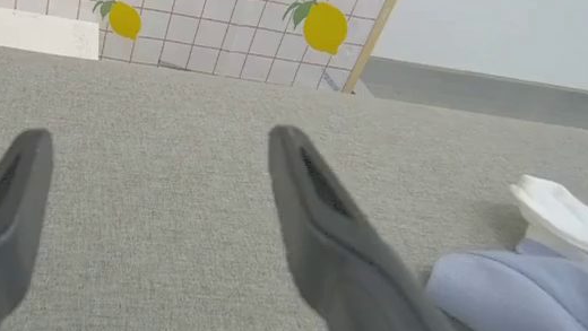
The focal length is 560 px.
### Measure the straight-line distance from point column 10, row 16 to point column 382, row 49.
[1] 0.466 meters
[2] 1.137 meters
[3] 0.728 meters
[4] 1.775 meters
[3] 0.728 meters

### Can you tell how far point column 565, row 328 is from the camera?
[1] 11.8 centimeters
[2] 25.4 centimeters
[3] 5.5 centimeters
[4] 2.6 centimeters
[2] 25.4 centimeters

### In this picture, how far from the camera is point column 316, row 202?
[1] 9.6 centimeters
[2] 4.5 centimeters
[1] 9.6 centimeters

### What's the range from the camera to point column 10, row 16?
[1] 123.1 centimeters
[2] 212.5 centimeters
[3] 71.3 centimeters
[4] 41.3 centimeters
[3] 71.3 centimeters

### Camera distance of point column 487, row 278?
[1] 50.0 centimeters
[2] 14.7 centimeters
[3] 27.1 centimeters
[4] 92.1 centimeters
[3] 27.1 centimeters

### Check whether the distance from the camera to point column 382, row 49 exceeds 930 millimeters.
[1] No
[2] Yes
[2] Yes

